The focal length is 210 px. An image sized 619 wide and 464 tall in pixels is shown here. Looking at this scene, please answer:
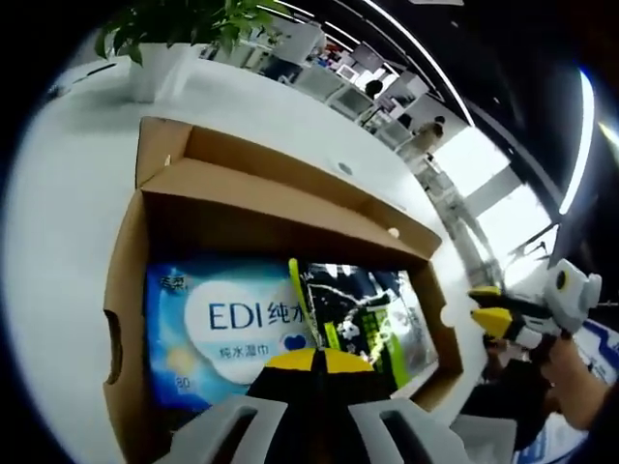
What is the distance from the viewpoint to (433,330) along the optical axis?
213 mm

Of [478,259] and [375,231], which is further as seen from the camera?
[478,259]

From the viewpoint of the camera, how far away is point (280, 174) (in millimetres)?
252

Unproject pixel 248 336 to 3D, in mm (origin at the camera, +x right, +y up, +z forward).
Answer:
(-48, -56, 123)

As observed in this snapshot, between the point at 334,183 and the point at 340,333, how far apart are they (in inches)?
9.03

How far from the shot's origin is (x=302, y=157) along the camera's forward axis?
14.27 inches

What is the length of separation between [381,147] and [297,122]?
609mm

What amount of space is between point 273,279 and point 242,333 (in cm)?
4.6

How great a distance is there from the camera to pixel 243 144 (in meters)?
0.208

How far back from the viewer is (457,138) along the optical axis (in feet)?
11.720

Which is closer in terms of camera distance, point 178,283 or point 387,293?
point 178,283

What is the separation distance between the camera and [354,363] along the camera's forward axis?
8.8 centimetres

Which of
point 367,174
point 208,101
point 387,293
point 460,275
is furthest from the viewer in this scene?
point 460,275

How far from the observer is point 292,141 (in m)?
0.375

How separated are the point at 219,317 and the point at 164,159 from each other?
0.127m

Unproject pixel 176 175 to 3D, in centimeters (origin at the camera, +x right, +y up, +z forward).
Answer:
(-10.2, 5.6, 11.1)

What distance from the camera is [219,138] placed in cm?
19.0
